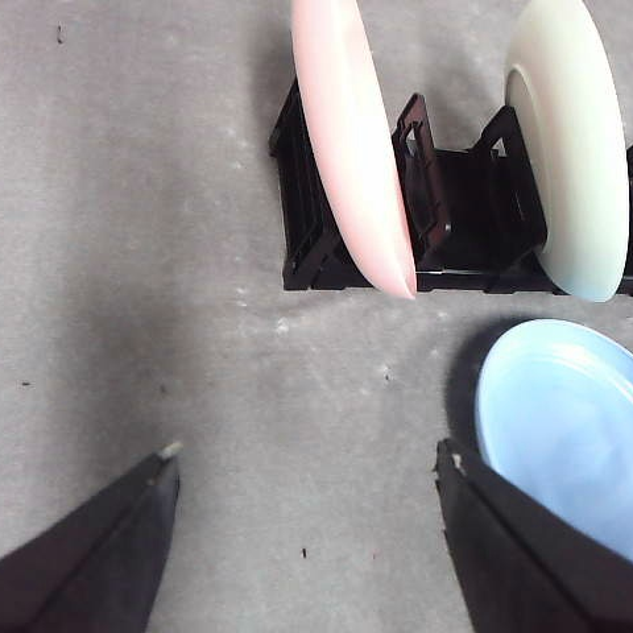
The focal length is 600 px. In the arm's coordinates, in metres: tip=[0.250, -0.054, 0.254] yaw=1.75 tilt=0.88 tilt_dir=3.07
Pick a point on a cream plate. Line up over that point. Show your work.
Cream plate: pixel (570, 147)
Going straight down, the gripper lands at: (188, 567)
Error right in the picture ≈ 0.164 m
Error up in the picture ≈ 0.194 m
Picture right, in the arm's axes = (cos(yaw), sin(yaw)) = (cos(1.75), sin(1.75)) = (-0.178, 0.984)
Picture up, in the arm's axes = (-sin(yaw), cos(yaw)) = (-0.984, -0.178)
Move = error right × picture right + error up × picture up = 0.164 × (-0.178, 0.984) + 0.194 × (-0.984, -0.178) = (-0.220, 0.127) m
Target = tip + move = (0.250, -0.054) + (-0.220, 0.127) = (0.030, 0.073) m
Distance to move = √((-0.220)² + 0.127²) = 0.254 m
Lined up already (within 0.02 m)? 0.254 ≥ 0.02, so no
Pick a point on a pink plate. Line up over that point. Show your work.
Pink plate: pixel (352, 147)
Going straight down, the gripper lands at: (188, 567)
Error right in the picture ≈ 0.047 m
Error up in the picture ≈ 0.174 m
Picture right, in the arm's axes = (cos(yaw), sin(yaw)) = (cos(1.75), sin(1.75)) = (-0.178, 0.984)
Picture up, in the arm's axes = (-sin(yaw), cos(yaw)) = (-0.984, -0.178)
Move = error right × picture right + error up × picture up = 0.047 × (-0.178, 0.984) + 0.174 × (-0.984, -0.178) = (-0.180, 0.015) m
Target = tip + move = (0.250, -0.054) + (-0.180, 0.015) = (0.070, -0.039) m
Distance to move = √((-0.180)² + 0.015²) = 0.181 m
Lined up already (within 0.02 m)? 0.181 ≥ 0.02, so no
